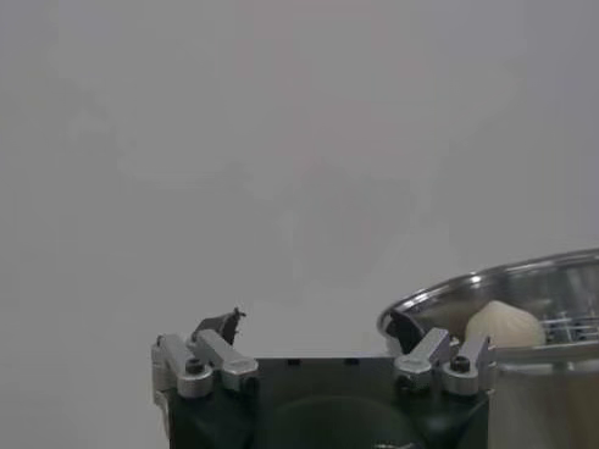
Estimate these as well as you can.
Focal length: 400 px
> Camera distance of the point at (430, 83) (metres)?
About 0.676 metres.
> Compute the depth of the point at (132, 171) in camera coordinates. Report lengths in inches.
That's 23.0 inches.
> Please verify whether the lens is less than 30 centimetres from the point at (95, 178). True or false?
False
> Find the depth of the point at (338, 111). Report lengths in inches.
25.3 inches or so.
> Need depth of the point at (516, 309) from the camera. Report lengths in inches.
About 16.4 inches from the camera.
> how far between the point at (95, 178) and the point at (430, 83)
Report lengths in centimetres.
approx 55.1 centimetres
